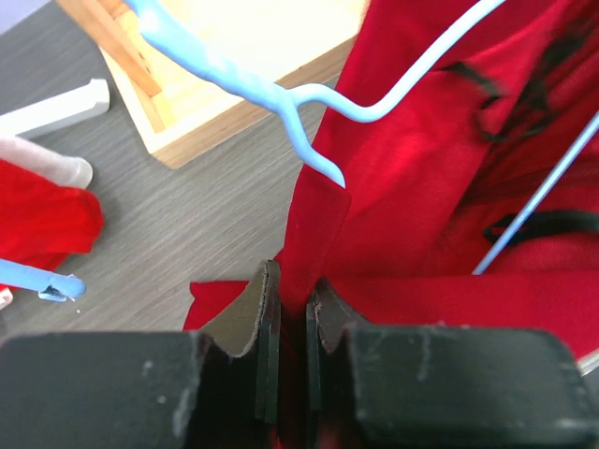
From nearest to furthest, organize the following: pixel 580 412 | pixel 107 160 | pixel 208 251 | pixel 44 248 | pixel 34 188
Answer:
pixel 580 412 → pixel 34 188 → pixel 44 248 → pixel 208 251 → pixel 107 160

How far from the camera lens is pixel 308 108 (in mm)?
400

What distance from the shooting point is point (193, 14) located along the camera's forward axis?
43.7 centimetres

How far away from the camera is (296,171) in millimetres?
388

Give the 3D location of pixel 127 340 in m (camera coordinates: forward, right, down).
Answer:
(0.034, -0.016, 0.011)

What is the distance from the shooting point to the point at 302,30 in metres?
0.415

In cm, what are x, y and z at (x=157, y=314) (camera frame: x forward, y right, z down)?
(38.1, -14.9, 9.2)

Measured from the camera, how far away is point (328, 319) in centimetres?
8.7

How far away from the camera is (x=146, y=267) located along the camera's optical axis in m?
0.392

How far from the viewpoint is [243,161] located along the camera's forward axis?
1.309 feet

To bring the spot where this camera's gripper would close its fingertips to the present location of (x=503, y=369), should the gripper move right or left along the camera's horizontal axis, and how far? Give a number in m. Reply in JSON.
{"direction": "right", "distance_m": 0.021}

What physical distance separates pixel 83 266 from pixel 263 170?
0.225 meters

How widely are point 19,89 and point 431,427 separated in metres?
0.594

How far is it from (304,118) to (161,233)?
0.653 ft

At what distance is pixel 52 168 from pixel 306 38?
0.976 feet

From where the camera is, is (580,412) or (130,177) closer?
(580,412)

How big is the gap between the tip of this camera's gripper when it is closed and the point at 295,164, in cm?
25.5

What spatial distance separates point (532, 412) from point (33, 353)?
1.72 inches

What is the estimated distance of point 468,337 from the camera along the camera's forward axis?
0.034 metres

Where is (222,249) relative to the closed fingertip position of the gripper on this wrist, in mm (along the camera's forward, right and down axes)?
(235, -78, 6)

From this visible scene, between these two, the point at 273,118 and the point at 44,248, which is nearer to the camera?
the point at 44,248

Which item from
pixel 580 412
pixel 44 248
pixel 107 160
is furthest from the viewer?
pixel 107 160

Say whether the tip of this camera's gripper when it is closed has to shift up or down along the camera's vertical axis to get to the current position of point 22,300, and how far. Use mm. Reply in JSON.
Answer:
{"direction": "down", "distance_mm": 65}

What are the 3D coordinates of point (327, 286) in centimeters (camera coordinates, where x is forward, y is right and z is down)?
(11.2, 0.8, 1.8)

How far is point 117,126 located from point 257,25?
202 mm

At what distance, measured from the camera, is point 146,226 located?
0.401 metres
